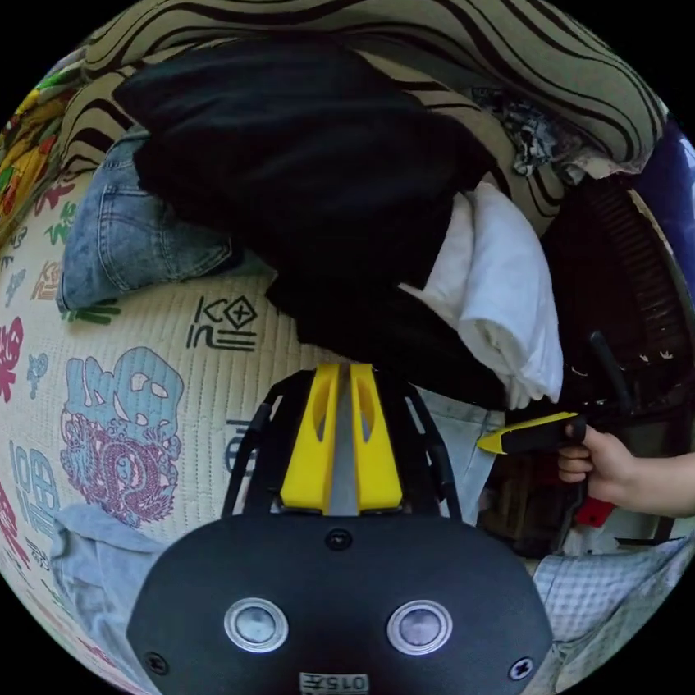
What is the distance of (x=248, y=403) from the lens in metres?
0.235

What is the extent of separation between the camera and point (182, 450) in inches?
7.63

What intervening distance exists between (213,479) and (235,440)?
2.07 inches

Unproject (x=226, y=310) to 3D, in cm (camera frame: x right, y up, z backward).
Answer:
(-14.6, 4.6, -25.5)

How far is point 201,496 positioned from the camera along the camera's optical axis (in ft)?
0.609

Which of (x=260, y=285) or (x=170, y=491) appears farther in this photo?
(x=260, y=285)

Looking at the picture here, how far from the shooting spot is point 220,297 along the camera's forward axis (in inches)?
10.08

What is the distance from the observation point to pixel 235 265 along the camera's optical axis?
251 millimetres

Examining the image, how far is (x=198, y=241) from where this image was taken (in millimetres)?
209

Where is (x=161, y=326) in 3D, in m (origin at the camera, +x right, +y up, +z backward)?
(-0.222, 0.028, -0.221)

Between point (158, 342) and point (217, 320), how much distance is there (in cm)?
7.7

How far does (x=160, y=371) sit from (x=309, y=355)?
18.0 cm

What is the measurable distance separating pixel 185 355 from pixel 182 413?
66 millimetres

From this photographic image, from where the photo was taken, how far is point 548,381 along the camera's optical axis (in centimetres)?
19.1

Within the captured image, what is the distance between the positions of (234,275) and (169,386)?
0.513 feet

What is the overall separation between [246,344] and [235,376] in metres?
0.039

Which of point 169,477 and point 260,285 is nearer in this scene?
point 169,477

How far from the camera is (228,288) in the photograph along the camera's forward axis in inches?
10.34

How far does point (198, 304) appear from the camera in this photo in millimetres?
244

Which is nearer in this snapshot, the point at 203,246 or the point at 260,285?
the point at 203,246

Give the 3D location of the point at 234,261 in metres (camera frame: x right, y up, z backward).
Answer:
(-0.135, 0.104, -0.245)
